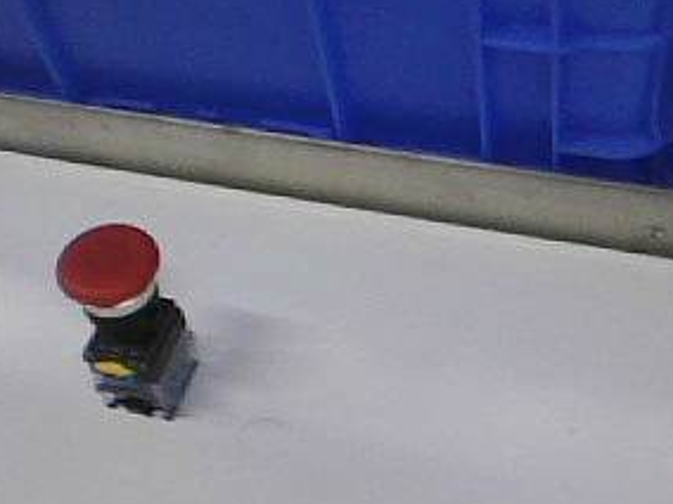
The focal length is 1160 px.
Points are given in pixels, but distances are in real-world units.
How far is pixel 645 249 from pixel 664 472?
102mm

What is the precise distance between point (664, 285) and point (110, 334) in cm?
21.7

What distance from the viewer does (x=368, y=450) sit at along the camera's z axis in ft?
1.413

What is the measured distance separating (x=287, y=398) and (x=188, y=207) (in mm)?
119

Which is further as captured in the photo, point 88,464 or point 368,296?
point 368,296

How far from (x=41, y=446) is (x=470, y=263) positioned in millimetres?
189

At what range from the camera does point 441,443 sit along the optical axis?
43.0 cm

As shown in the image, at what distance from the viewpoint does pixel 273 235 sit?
508 mm

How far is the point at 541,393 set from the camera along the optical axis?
0.438 metres

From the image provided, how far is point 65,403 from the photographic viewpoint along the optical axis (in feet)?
1.512

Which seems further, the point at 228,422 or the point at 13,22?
the point at 13,22

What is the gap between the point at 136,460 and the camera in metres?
0.438

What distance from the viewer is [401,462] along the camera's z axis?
426 mm

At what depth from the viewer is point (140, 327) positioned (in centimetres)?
41.4

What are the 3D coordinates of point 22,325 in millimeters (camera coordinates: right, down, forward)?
(-135, 31, 492)

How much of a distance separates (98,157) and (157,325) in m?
0.158

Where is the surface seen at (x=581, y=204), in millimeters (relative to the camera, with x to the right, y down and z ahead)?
(97, -18, 467)

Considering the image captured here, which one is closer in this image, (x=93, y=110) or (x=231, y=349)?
(x=231, y=349)

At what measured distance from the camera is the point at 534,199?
1.564 feet

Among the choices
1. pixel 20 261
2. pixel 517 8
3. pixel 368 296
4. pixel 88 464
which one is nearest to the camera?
pixel 517 8

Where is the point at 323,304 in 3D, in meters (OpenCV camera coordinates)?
(-0.005, 0.022, 0.479)

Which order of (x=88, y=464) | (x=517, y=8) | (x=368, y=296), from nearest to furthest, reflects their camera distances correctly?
1. (x=517, y=8)
2. (x=88, y=464)
3. (x=368, y=296)

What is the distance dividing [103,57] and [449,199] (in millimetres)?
168
